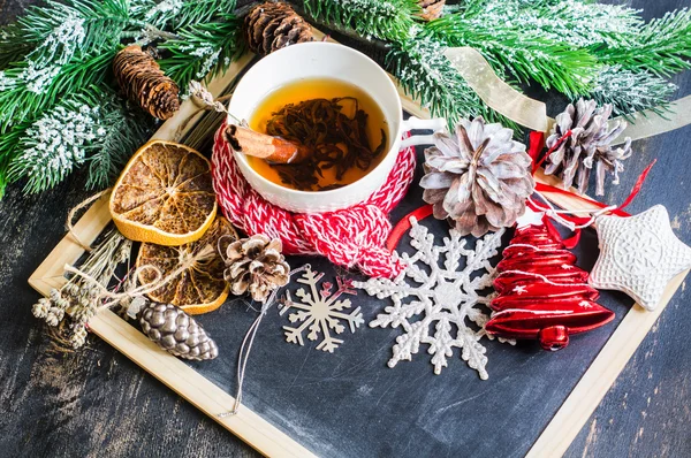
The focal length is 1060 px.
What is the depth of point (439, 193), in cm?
57.9
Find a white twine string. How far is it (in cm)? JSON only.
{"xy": [249, 345], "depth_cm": 58.3}
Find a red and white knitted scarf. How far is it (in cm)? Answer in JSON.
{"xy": [317, 228], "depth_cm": 56.7}
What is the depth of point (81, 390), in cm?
60.0
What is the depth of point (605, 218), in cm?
58.8
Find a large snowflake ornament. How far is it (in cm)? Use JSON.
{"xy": [439, 298], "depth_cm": 58.8}
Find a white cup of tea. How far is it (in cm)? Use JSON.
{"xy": [329, 69], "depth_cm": 58.9}
